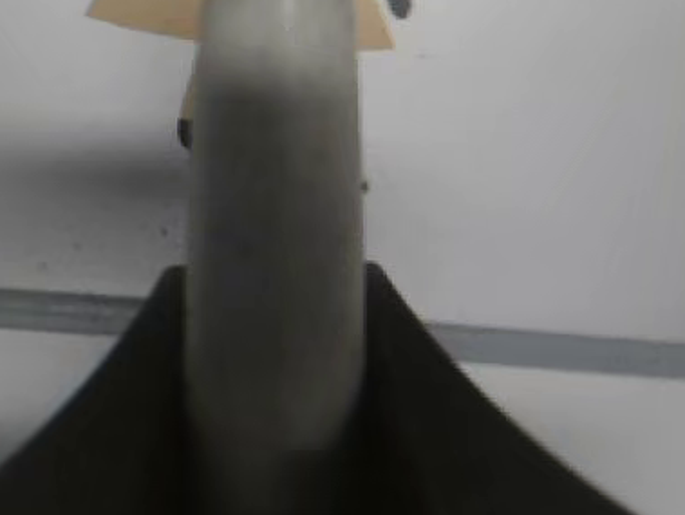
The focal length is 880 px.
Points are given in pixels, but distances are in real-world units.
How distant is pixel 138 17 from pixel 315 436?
112 mm

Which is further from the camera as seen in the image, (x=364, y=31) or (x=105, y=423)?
(x=364, y=31)

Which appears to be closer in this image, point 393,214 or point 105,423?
point 105,423

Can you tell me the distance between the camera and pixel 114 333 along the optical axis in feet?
0.621

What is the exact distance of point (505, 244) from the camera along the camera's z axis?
0.189 meters

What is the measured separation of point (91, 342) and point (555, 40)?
0.116 metres

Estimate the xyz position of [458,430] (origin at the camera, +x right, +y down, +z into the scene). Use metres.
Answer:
(0.010, 0.015, 0.083)

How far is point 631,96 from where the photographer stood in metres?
0.185

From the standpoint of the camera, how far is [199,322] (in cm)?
8.8

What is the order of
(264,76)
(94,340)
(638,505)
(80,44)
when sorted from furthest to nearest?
(638,505)
(94,340)
(80,44)
(264,76)

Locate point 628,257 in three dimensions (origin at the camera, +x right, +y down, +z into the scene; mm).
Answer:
(60, 0, 192)

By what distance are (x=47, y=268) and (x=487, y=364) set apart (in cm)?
9.6

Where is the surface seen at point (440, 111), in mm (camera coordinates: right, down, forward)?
(20, -30, 181)

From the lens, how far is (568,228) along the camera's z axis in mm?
190

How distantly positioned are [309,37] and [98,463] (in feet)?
0.137

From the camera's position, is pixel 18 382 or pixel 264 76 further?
pixel 18 382

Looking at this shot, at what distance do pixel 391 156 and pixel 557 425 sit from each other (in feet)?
0.236

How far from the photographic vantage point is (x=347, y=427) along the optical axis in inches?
3.61

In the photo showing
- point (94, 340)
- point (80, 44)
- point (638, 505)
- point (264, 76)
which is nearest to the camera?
point (264, 76)

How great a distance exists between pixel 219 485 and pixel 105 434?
1.4 cm

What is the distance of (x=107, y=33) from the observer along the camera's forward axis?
0.562ft

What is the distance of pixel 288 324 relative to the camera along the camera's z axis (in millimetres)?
85

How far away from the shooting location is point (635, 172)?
0.188 meters
